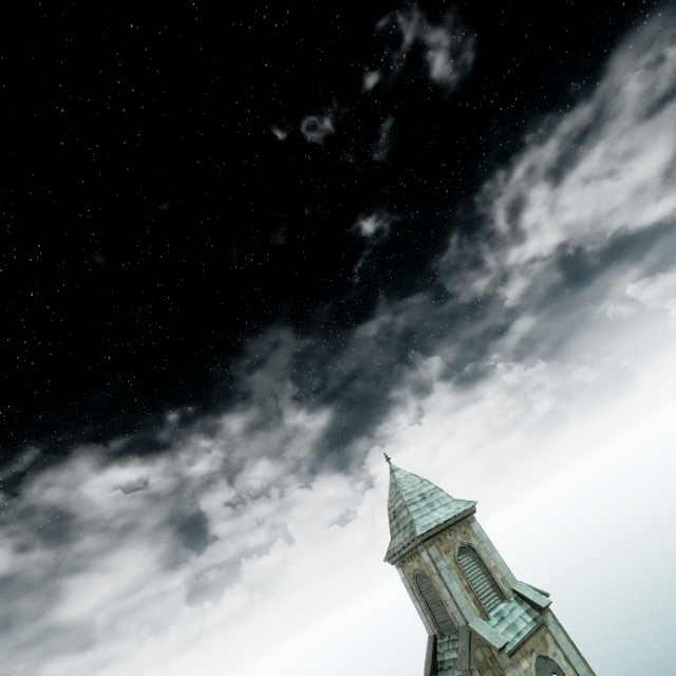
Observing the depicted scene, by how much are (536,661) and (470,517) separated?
7.55 metres

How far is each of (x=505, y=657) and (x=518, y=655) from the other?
0.90m

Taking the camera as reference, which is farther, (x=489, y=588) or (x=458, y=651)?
(x=489, y=588)

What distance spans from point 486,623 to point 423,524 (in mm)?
5729

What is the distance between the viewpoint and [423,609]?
2270cm

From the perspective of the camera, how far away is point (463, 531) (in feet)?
75.5

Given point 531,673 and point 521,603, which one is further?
point 521,603

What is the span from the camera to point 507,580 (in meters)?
21.5

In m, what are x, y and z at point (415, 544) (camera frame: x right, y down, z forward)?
(5.06, 13.47, 22.05)

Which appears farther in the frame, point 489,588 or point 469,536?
point 469,536

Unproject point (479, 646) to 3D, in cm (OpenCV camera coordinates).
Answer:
(778, 1704, 1864)

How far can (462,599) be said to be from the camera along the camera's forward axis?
20.0 metres

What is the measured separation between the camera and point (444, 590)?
2056 centimetres

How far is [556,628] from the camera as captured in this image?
1955 centimetres

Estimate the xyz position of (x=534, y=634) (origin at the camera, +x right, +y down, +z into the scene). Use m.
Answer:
(11.08, 16.67, 19.02)

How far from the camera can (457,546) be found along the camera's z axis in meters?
22.2

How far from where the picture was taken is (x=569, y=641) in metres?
20.0

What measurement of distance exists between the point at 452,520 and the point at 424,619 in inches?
266

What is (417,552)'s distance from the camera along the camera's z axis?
73.5 feet

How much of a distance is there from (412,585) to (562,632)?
28.6 feet

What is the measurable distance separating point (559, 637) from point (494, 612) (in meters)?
3.52
